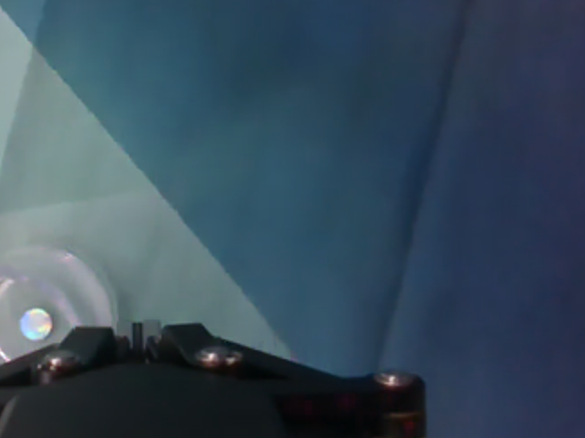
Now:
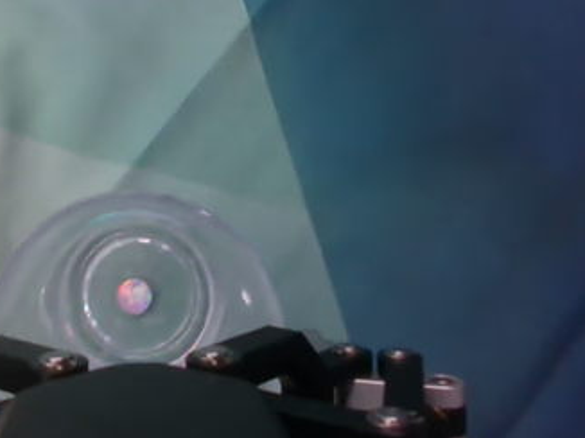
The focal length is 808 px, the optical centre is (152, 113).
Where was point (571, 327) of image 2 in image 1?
[418, 186]
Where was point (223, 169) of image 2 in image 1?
[66, 183]
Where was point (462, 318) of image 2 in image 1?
[321, 220]
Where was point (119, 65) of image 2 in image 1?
out of view
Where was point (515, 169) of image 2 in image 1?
[314, 70]
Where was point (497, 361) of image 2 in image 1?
[367, 243]
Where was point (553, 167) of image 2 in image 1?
[346, 54]
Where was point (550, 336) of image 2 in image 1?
[402, 201]
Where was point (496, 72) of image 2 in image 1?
out of view
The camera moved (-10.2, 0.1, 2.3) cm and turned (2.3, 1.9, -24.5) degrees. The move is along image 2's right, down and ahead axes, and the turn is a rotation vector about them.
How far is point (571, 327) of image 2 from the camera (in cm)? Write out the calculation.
In image 1: (418, 186)
Lens distortion: small
Corrected for the turn = (418, 186) rotated by (-2.3, -1.9, 24.5) degrees = (330, 315)
Shift in x = 330 − 571 = -241 px
Pixels from centre = 330 − 152 = 178 px
Depth = (focal length × move right − pixels from centre × move ahead) ÷ shift = (808 × (-10.2) − 178 × 2.3) ÷ (-241) = (-8241.6 − 409.4) ÷ (-241) = -8651 ÷ (-241) = 35.9 cm
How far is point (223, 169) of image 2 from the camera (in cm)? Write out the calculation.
In image 1: (66, 183)
Lens distortion: small
Corrected for the turn = (66, 183) rotated by (-2.3, -1.9, 24.5) degrees = (11, 167)
Shift in x = 11 − 223 = -212 px
Pixels from centre = 11 − 152 = -141 px
Depth = (focal length × move right − pixels from centre × move ahead) ÷ shift = (808 × (-10.2) − (-141) × 2.3) ÷ (-212) = (-8241.6 − (-324.3)) ÷ (-212) = -7917.3 ÷ (-212) = 37.3 cm
